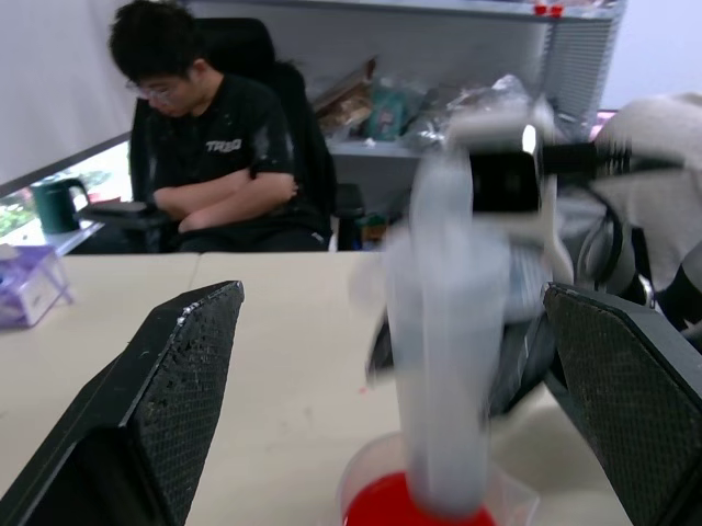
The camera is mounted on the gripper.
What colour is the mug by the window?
Dark green.
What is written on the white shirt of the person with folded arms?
The shirt is black, not white.
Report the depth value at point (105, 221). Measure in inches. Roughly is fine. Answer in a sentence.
Its depth is about 40 inches.
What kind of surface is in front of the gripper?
A pale, cream-coloured tabletop.
